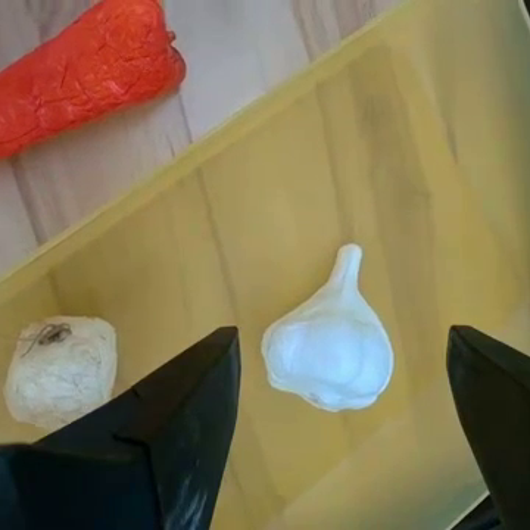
How far does the hand have to reach forward to get level with the yellow tray at column 442, row 221? (in centimetres) No need to be exact. Number only.

15

Compute the lateral displacement of the yellow tray at column 442, row 221 from the center of the fingertips. (in centimetres) No need to be exact. Number only. Positive means right.

7

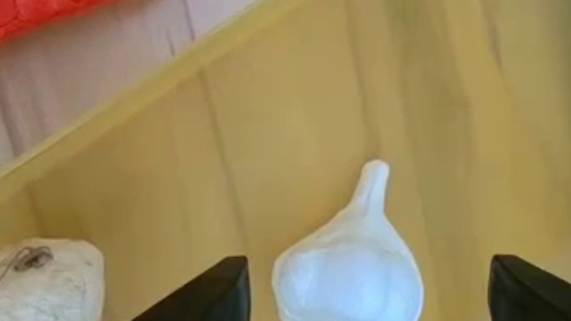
How far does the hand have to reach forward to get level with the translucent yellow tray at column 515, row 101? (in centimetres) No need to be exact. Number only.

16

Compute the lateral displacement of the translucent yellow tray at column 515, row 101 from the center of the fingertips. (in centimetres) No need to be exact. Number only. Count right as positive.

8

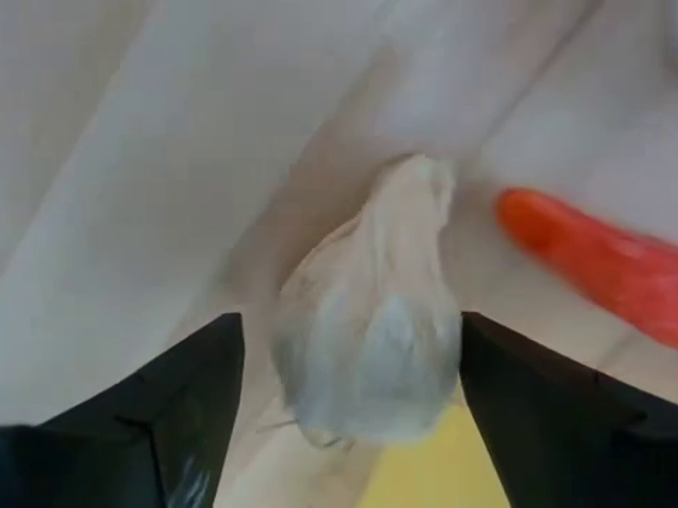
Compute the lateral displacement of the carrot at column 640, row 282 from the center of the fingertips. (in centimetres) No need to be exact. Number only. Count right as positive.

7

